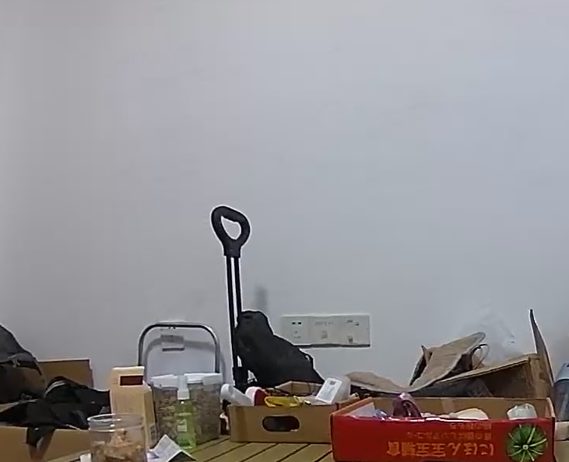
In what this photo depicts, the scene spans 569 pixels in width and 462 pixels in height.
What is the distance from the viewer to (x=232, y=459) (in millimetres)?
867

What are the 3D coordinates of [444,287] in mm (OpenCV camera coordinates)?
(433, 150, 1534)

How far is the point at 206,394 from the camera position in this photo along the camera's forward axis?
3.474 ft

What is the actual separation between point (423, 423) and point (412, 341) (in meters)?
0.795

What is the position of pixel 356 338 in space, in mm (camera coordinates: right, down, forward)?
(201, 303, 1599)

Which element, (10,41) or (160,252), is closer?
(160,252)

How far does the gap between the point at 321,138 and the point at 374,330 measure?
59.8 centimetres

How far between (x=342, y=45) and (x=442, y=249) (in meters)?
0.737

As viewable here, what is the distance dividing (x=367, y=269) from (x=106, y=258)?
91.1 centimetres

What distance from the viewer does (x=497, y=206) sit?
4.998ft

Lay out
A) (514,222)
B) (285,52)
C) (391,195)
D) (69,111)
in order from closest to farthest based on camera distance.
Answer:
(514,222), (391,195), (285,52), (69,111)

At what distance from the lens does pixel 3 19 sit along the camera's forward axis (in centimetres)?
240.2

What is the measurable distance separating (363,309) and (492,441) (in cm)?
89.0

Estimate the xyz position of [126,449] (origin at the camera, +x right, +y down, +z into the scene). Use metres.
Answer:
(-0.228, 0.284, 0.740)

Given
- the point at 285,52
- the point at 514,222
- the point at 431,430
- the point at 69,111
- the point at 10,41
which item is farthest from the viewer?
the point at 10,41

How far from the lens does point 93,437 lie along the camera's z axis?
748mm

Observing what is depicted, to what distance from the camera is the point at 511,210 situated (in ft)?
4.946

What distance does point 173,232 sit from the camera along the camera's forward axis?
6.124 feet

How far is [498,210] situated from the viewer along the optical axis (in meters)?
1.521

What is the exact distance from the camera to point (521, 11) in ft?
5.277

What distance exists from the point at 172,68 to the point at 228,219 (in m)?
0.692

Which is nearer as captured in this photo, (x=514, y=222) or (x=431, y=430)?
(x=431, y=430)

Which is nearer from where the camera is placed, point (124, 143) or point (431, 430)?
point (431, 430)
